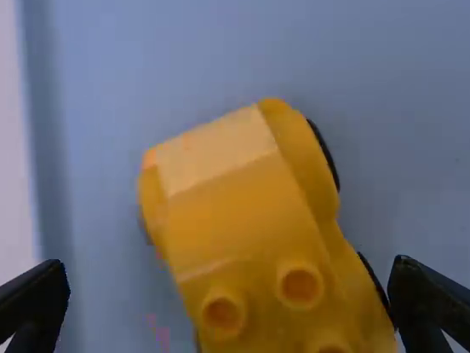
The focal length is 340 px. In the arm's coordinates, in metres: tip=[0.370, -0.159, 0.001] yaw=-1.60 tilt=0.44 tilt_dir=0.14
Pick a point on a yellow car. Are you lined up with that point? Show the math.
Yellow car: at (236, 222)
Going straight down, the gripper lands at: (227, 276)
Gap right in the picture ~ 0.003 m
Gap up in the picture ~ 0.018 m
Picture right, in the arm's axes = (cos(yaw), sin(yaw)) = (cos(-1.60), sin(-1.60)) = (-0.029, -1.000)
Picture up, in the arm's axes = (-sin(yaw), cos(yaw)) = (1.000, -0.029)
Move = gap right * picture right + gap up * picture up = 0.003 * (-0.029, -1.000) + 0.018 * (1.000, -0.029) = (0.018, -0.004) m
Goal = tip + move = (0.370, -0.159) + (0.018, -0.004) = (0.388, -0.163) m
Distance to move = sqrt(0.018**2 + (-0.004)**2) = 0.018 m
Lined up (within 0.02 m)? 0.018 < 0.02, so yes
